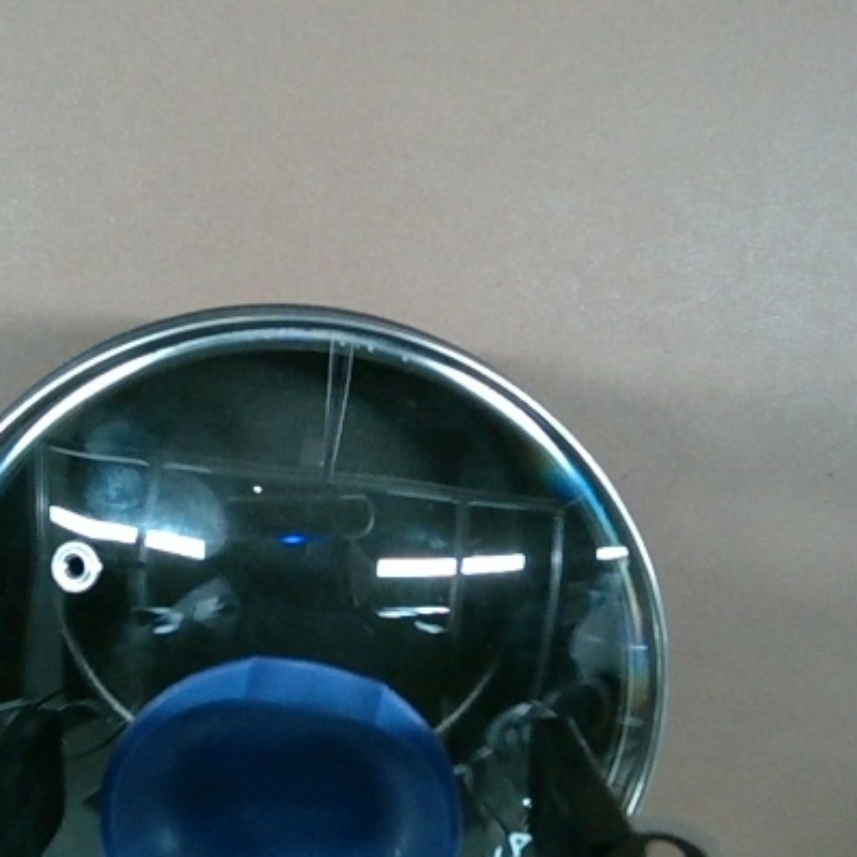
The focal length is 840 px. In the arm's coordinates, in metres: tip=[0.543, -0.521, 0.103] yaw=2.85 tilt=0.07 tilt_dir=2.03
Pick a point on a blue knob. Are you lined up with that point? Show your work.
Blue knob: pixel (274, 799)
Spot straight below the gripper: (296, 768)
Gap right in the picture ≈ -0.003 m
Gap up in the picture ≈ 0.006 m, ignoring height (the point only appears below the landing spot because of the viewpoint)
Picture right, in the arm's axes = (cos(yaw), sin(yaw)) = (cos(2.85), sin(2.85)) = (-0.958, 0.287)
Picture up, in the arm's axes = (-sin(yaw), cos(yaw)) = (-0.287, -0.958)
Move = gap right * picture right + gap up * picture up = -0.003 * (-0.958, 0.287) + 0.006 * (-0.287, -0.958) = (0.001, -0.007) m
Goal = tip + move = (0.543, -0.521) + (0.001, -0.007) = (0.544, -0.528) m
Length of the move = sqrt(0.001^2 + (-0.007)^2) = 0.007 m
Lined up (within 0.02 m)? 0.007 < 0.02, so yes
